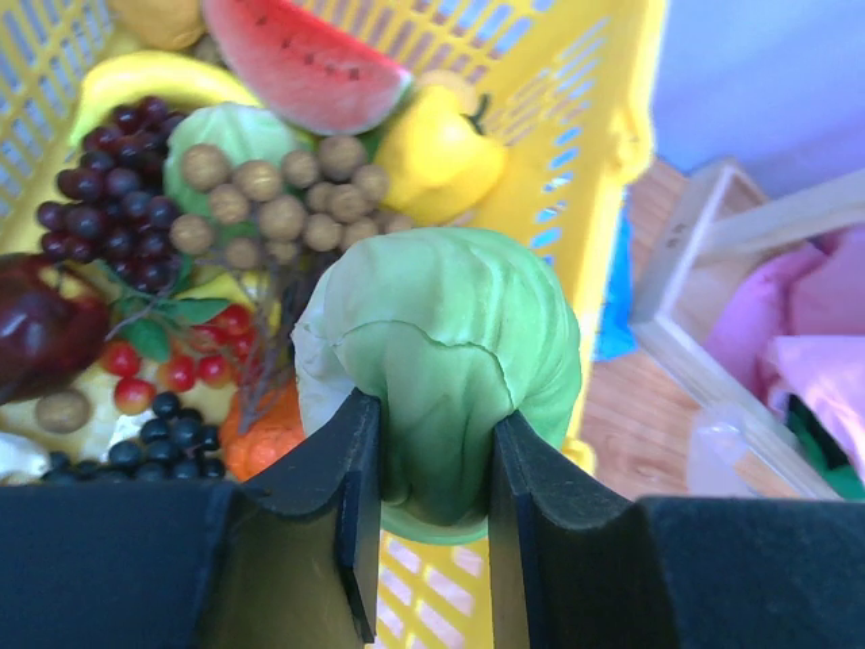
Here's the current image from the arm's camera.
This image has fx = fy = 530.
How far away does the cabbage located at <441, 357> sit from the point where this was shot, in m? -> 0.114 meters
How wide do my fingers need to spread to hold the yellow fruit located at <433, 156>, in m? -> 0.074 meters
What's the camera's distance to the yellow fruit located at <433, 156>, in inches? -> 12.3 inches
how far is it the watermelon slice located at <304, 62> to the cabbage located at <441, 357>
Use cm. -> 29.6 centimeters
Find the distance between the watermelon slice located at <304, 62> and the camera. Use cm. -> 33.5 centimeters
